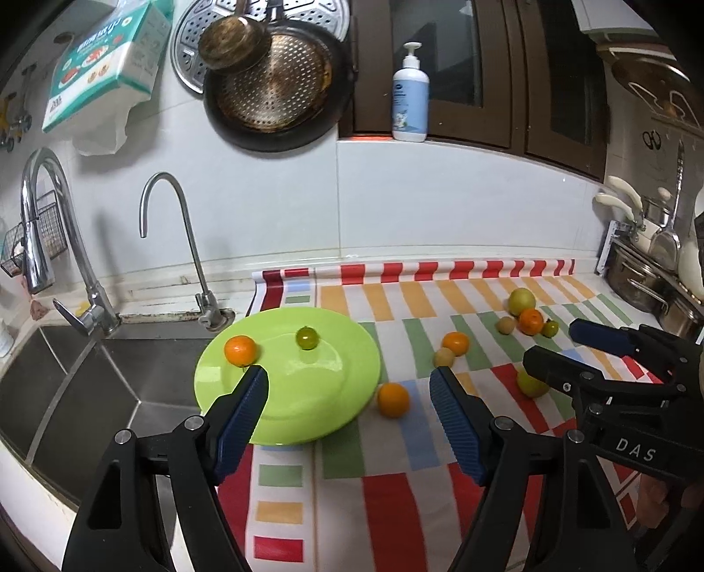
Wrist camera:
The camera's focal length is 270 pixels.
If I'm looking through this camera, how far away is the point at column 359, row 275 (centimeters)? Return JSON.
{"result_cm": 47.4}
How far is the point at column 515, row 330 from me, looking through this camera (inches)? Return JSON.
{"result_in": 14.1}
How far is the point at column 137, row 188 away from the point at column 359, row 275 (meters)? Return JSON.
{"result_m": 0.453}
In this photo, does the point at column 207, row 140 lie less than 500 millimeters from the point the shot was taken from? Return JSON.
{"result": true}
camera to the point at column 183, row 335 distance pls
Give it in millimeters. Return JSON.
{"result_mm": 391}
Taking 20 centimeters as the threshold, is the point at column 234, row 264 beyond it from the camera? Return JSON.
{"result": true}
